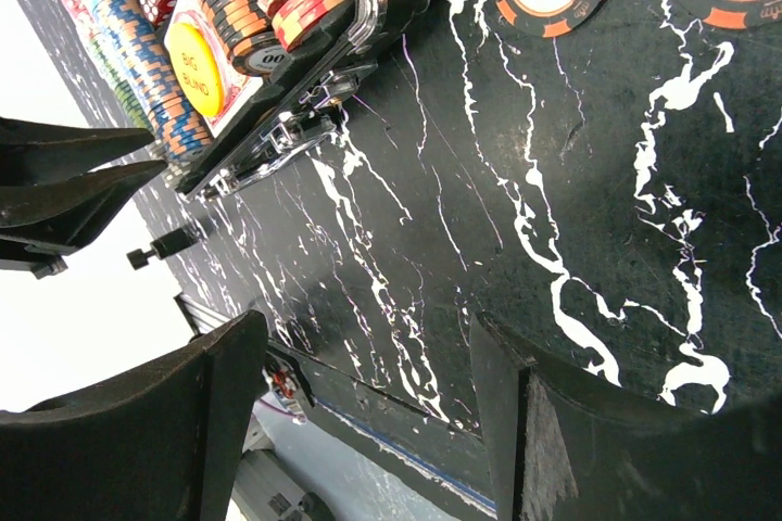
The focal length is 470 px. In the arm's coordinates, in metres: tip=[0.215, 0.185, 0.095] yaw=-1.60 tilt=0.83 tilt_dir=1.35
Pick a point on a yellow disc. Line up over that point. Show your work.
Yellow disc: pixel (188, 48)
Where the gripper would land: (515, 215)
Error right in the picture ≈ -0.180 m
Error up in the picture ≈ 0.034 m
Picture right, in the arm's axes = (cos(yaw), sin(yaw)) = (cos(-1.60), sin(-1.60)) = (-0.029, -1.000)
Picture up, in the arm's axes = (-sin(yaw), cos(yaw)) = (1.000, -0.029)
Move = error right × picture right + error up × picture up = -0.180 × (-0.029, -1.000) + 0.034 × (1.000, -0.029) = (0.039, 0.179) m
Goal = tip + move = (0.215, 0.185) + (0.039, 0.179) = (0.254, 0.364) m
Distance to move = √(0.039² + 0.179²) = 0.183 m
Already lined up (within 0.02 m)? 0.183 ≥ 0.02, so no
